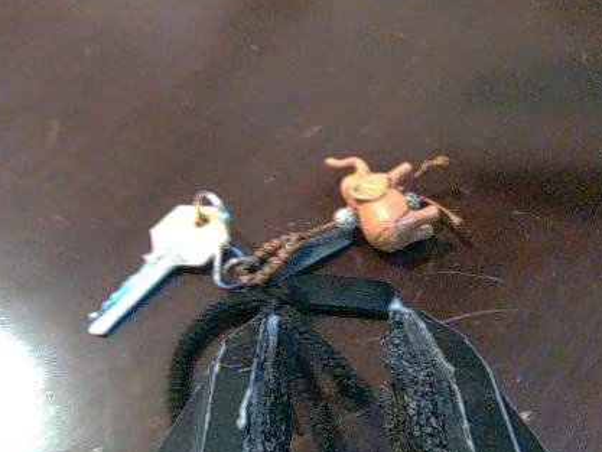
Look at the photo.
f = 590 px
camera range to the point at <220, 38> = 218 mm
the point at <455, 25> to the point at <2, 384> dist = 197 mm
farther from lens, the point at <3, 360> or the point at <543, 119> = The point at <543, 119>
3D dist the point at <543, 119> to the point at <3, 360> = 180 mm
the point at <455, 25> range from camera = 230 mm
